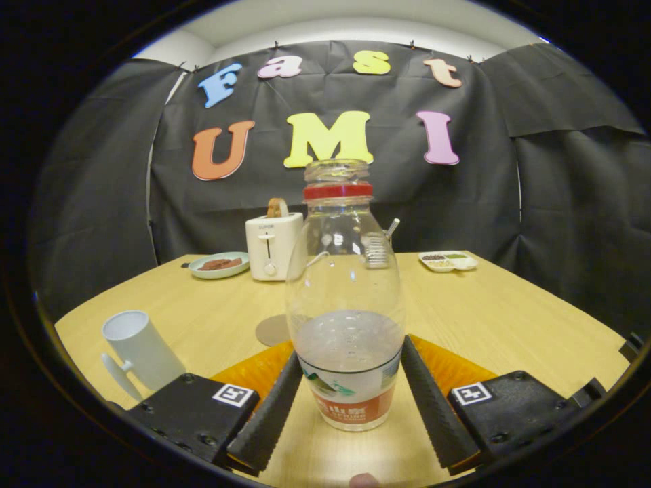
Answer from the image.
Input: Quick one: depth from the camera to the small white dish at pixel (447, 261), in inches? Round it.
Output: 21 in
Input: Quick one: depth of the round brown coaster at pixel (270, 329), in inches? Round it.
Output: 12 in
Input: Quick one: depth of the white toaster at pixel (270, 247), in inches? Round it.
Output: 19 in
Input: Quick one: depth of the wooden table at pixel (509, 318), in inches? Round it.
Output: 10 in
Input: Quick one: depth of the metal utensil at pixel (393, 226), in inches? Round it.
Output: 20 in
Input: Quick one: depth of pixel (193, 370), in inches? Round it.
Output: 8 in
